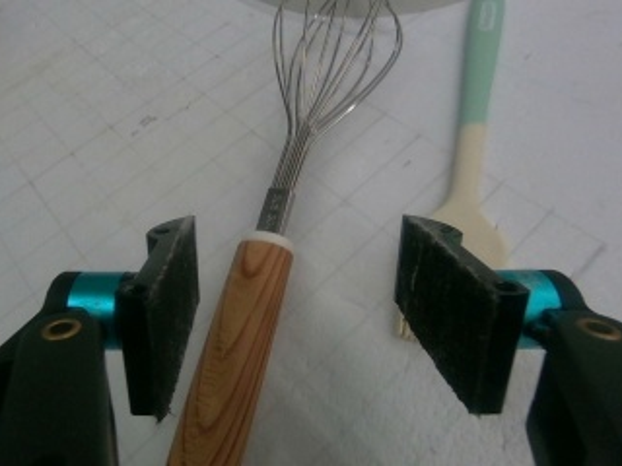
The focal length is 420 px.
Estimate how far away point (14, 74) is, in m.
0.26
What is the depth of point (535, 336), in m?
0.07
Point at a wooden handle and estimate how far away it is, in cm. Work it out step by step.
Location: (222, 402)
Edges: (204, 344), (266, 362)
Span in pixels = sqrt((266 - 204)^2 + (362 - 344)^2) = 65 px
True span: about 1.9 cm
Distance = focal length * true span / span in pixels = 420 * 1.9 / 65 = 12.3 cm
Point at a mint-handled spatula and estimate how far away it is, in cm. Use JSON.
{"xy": [459, 212], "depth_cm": 15.3}
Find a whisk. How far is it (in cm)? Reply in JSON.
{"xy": [331, 68], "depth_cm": 21.4}
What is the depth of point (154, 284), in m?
0.07
